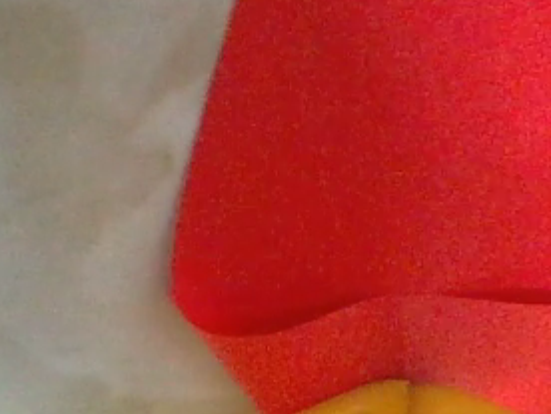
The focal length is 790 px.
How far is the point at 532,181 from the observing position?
0.278 ft

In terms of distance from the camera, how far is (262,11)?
64 millimetres

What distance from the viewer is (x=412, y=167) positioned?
7.7 cm

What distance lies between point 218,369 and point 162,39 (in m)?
0.035

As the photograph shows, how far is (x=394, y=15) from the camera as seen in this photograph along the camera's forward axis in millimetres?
68

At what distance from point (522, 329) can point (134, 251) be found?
0.165ft

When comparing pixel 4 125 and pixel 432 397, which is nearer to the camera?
pixel 4 125

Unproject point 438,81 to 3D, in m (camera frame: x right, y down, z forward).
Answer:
(0.016, -0.012, 0.073)

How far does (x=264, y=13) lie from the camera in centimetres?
6.4

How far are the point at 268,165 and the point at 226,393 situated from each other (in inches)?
1.01

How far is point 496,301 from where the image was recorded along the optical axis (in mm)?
91

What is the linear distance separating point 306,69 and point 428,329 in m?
0.037

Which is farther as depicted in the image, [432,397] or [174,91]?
[432,397]

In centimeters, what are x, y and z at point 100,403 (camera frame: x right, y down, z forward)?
(-1.6, 1.8, 7.8)

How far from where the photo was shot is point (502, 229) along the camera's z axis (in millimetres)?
86

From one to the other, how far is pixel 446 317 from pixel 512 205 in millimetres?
15

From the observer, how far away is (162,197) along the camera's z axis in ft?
0.227

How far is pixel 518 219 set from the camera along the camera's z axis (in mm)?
87

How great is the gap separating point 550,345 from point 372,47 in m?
0.052

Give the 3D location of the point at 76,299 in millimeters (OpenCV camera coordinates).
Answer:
(-17, 8, 71)

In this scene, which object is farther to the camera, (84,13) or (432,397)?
(432,397)
